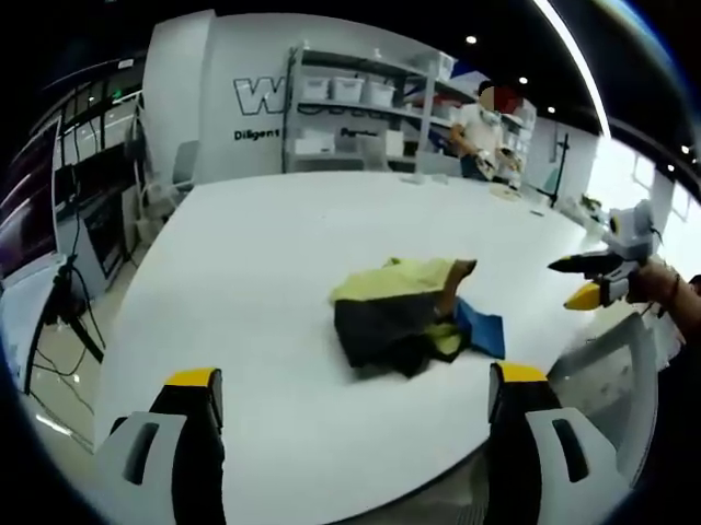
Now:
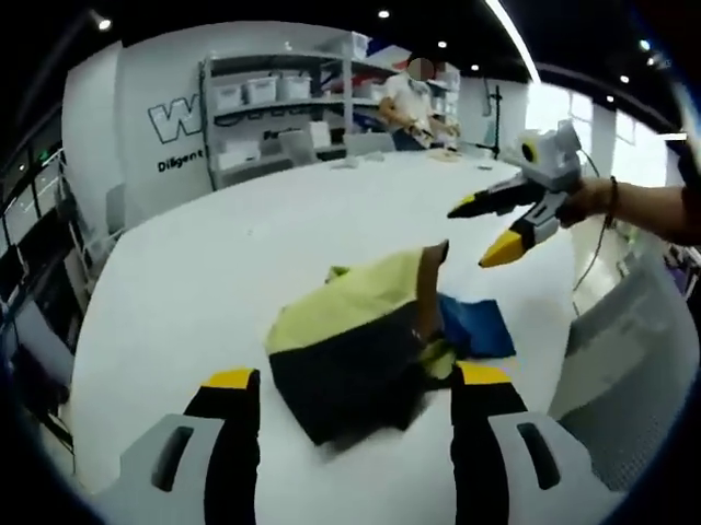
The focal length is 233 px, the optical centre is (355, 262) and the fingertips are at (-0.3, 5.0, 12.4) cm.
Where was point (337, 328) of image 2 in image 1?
[388, 293]
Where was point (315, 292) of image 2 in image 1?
[377, 269]
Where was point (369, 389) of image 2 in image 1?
[398, 335]
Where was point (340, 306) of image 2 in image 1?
[393, 280]
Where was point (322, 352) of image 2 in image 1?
[374, 305]
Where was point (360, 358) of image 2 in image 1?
[398, 314]
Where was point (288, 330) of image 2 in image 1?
[354, 287]
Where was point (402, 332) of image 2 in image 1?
[428, 306]
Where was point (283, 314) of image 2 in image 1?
[351, 277]
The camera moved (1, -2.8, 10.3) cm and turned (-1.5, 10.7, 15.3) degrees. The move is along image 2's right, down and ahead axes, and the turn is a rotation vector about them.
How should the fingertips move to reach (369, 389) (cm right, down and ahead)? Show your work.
Same point in image 1: (398, 335)
Lens distortion: too large to triangulate
Estimated depth ≈ 15.2 cm
Right of the camera ≈ 1.0 cm
Down from the camera ≈ 9.4 cm
From the fingertips = (right, down, depth) − fingertips = (1.0, 9.4, 15.2) − (-0.3, 5.0, 12.4) = (1.3, 4.4, 2.8) cm
Between the fingers? no
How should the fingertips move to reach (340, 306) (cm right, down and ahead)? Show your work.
Same point in image 1: (393, 280)
Lens distortion: small
Without the rotation = (393, 280) rotated by (1.5, -10.7, -15.3) degrees = (352, 269)
Shift in y = 269 − 306 = -37 px
Pixels from centre = 269 − 262 = 7 px
Depth = (focal length × move down − pixels from centre × move ahead) / shift = (233 × (-2.8) − 7 × 10.3) / (-37) = (-652.4 − 72.1) / (-37) = -724.5 / (-37) = 19.6 cm
Right of the camera = (x − centre x) × depth / focal length = (340 − 355) × 19.6 / 233 = -1.3 cm
Down from the camera = (y − centre y) × depth / focal length = (306 − 262) × 19.6 / 233 = 3.7 cm
From the fingertips = (right, down, depth) − fingertips = (-1.3, 3.7, 19.6) − (-0.3, 5.0, 12.4) = (-1.0, -1.3, 7.2) cm
Between the fingers? no
